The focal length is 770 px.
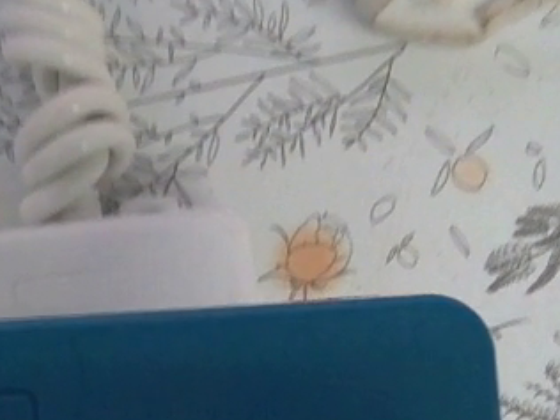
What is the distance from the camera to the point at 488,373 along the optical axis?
0.220 feet

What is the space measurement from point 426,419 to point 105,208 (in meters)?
0.15

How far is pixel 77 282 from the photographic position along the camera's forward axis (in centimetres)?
16.4

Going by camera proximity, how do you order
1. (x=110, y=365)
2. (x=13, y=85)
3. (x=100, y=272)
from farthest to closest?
(x=13, y=85) > (x=100, y=272) > (x=110, y=365)

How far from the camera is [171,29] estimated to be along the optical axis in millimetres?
212

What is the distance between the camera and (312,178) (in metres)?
0.21

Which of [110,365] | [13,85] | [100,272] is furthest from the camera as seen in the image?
[13,85]

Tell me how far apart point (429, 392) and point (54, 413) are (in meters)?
0.03

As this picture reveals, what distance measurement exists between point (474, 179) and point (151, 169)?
0.281ft

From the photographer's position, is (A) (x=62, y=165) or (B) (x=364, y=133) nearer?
(A) (x=62, y=165)

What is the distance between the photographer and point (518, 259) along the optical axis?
0.21 m

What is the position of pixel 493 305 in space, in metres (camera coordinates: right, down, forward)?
(0.054, 0.025, 0.209)

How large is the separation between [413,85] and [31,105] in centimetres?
10.3

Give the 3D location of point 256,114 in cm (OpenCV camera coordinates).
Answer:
(-0.7, -2.5, 21.0)

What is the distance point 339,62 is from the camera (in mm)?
217

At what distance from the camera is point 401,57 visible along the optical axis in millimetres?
219

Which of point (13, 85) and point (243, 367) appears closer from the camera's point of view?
point (243, 367)

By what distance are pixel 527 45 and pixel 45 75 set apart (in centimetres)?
13.1

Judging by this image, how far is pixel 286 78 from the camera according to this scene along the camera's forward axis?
21.4 centimetres

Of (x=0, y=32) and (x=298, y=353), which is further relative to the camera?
(x=0, y=32)

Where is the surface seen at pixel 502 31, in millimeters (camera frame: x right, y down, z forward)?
(59, -48, 225)

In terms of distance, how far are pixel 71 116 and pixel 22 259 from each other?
0.115ft

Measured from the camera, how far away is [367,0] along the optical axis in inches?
7.98
